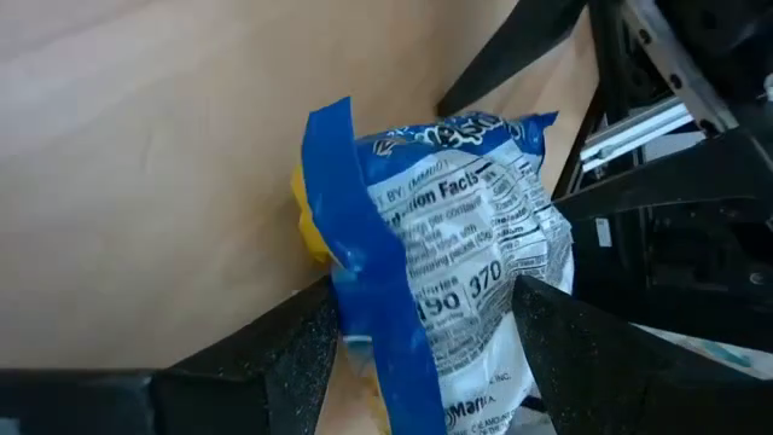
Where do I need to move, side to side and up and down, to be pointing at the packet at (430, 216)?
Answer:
right: 0.0 centimetres, then up: 2.3 centimetres
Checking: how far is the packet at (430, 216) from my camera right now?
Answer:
about 9.7 centimetres
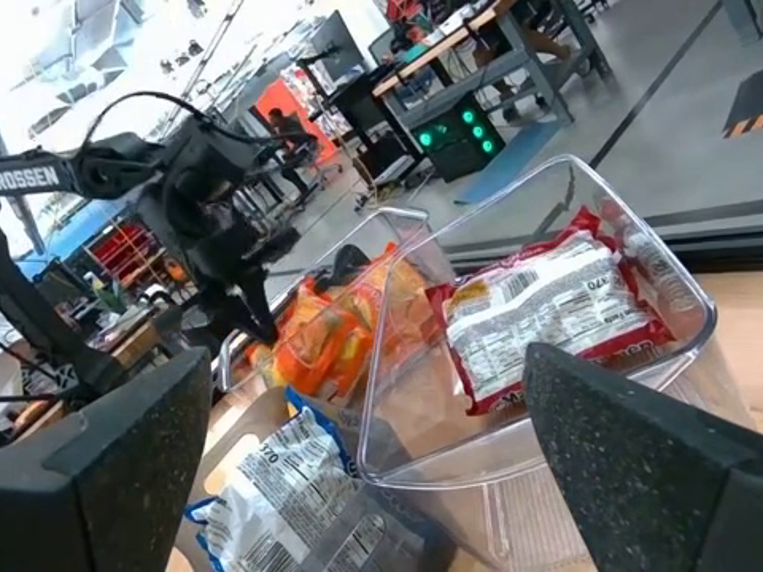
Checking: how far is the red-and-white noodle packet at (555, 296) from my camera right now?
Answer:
about 31.8 centimetres
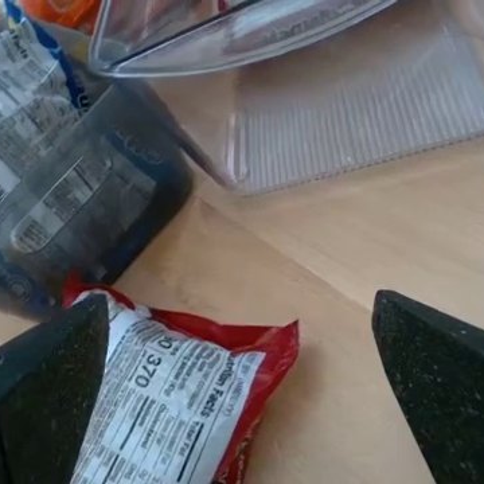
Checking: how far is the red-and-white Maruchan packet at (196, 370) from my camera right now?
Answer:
about 16.1 centimetres
